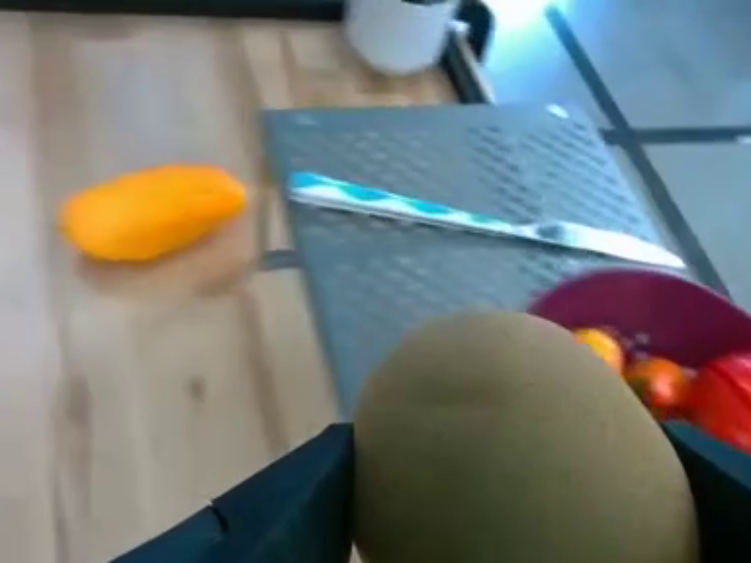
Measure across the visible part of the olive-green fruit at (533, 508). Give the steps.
Real size: about 4.8 cm
Edges: (356, 508), (693, 508)
Size in the image = 693 - 356 = 337 px
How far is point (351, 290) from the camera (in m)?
0.313
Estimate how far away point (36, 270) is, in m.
0.414
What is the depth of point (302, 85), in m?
0.567
